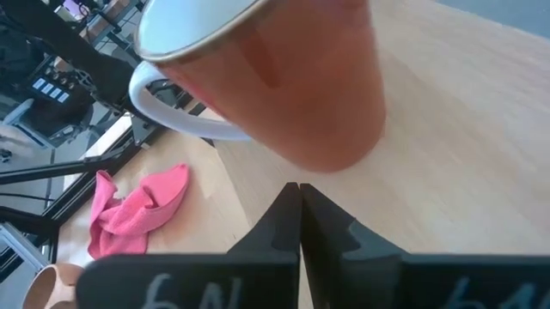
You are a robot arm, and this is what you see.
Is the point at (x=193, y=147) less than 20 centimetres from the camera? Nope
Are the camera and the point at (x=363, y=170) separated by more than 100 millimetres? Yep
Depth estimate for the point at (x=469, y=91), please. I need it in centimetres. About 16.0 centimetres.
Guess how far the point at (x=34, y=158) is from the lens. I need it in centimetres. It's roughly 229.8 centimetres from the lens.
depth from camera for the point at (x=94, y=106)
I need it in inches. About 82.0 inches.
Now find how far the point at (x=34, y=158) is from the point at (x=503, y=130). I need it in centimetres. The distance is about 302.0 centimetres.
